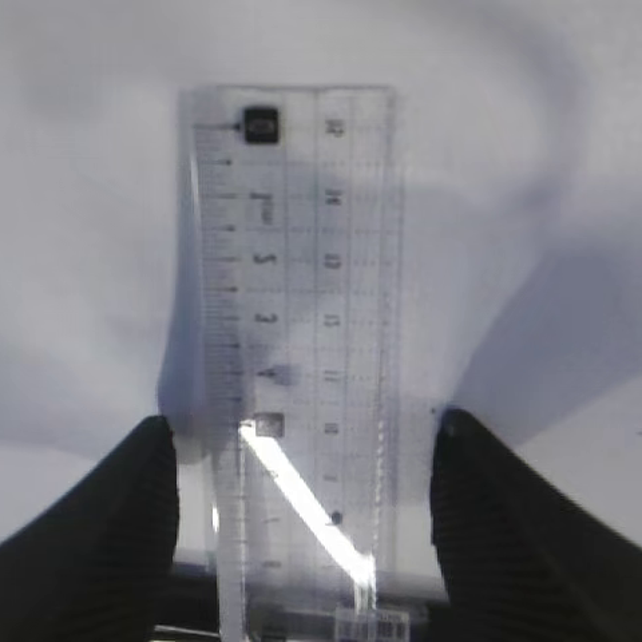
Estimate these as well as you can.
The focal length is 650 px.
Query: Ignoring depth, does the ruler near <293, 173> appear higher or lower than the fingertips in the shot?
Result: higher
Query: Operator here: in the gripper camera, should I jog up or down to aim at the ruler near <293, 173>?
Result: up
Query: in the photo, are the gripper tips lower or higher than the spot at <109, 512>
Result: higher
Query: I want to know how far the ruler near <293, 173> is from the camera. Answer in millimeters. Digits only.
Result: 97
